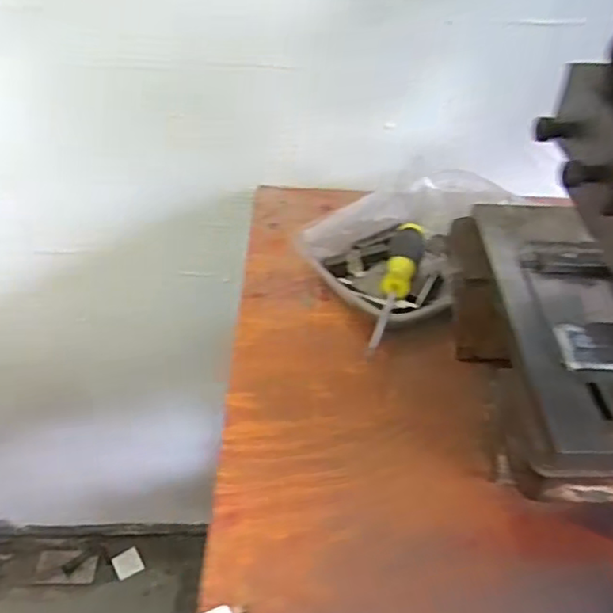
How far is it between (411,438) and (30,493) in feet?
2.792

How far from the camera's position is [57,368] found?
0.905 m

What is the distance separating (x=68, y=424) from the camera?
3.128 ft

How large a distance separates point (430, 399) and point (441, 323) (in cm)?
6.7

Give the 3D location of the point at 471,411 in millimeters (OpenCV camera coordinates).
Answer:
(114, 72, 431)

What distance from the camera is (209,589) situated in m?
0.343

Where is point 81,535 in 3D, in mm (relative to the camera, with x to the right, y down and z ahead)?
(-421, 430, 1188)

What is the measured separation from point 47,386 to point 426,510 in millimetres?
696

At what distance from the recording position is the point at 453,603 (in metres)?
0.355

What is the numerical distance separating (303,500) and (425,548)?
7.9cm

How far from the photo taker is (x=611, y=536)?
380 millimetres

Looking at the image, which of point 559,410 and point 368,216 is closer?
point 559,410

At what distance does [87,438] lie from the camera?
96.7cm

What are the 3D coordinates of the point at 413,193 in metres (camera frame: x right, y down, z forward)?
(0.099, -0.105, 0.589)

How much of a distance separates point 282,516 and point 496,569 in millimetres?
131

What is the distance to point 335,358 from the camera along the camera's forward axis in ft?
1.596

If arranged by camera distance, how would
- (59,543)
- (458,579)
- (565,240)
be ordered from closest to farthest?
(458,579) → (565,240) → (59,543)

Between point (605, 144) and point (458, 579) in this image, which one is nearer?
point (605, 144)

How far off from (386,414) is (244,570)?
0.148m

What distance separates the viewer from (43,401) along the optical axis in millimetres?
930

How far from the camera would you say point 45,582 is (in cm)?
111.1

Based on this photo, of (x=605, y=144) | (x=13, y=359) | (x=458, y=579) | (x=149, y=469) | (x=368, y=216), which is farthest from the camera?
(x=149, y=469)

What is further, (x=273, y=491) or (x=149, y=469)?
(x=149, y=469)
